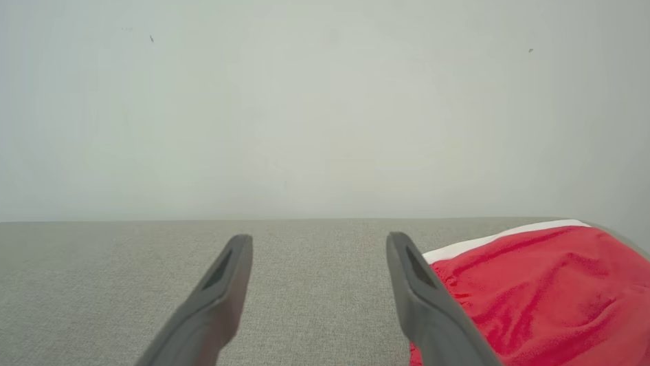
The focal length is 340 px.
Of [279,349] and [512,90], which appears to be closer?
[279,349]

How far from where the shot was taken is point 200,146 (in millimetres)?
605

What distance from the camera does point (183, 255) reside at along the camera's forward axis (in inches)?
15.11

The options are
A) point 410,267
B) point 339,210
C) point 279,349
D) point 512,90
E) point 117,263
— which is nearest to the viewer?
point 410,267

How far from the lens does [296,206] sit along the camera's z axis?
2.059 feet

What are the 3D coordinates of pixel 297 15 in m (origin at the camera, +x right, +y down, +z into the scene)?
(-0.040, -0.240, 0.525)

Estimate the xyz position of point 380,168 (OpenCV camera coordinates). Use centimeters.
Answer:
(9.5, -2.4, 59.0)

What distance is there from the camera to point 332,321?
0.884ft

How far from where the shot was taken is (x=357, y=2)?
0.51 m

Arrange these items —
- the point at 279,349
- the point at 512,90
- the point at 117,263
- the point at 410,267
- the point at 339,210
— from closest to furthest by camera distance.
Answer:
the point at 410,267
the point at 279,349
the point at 117,263
the point at 512,90
the point at 339,210

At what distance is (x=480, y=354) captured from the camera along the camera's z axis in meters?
0.06

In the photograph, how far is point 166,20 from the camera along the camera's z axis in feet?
1.78

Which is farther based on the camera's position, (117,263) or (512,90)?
(512,90)

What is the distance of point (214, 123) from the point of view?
1.934 feet

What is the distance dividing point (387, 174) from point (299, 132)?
0.17 metres

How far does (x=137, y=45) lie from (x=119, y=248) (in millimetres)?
334

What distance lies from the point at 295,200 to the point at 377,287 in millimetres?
340

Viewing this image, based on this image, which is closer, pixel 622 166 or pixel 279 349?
pixel 279 349

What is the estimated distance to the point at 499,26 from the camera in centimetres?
50.7

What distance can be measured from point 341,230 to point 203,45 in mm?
362

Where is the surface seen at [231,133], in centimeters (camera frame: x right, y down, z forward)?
(-15.8, -8.3, 59.3)

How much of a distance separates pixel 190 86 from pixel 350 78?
0.26 meters

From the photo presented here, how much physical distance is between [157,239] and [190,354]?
410mm
